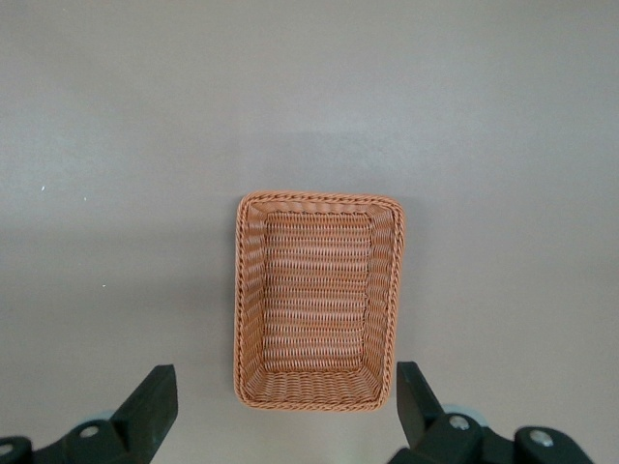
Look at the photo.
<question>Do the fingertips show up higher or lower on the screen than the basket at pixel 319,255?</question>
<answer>The fingertips are lower in the image.</answer>
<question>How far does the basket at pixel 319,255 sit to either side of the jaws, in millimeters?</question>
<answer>27mm to the right, approximately.</answer>
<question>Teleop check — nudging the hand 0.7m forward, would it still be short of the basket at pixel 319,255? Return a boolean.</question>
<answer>false</answer>
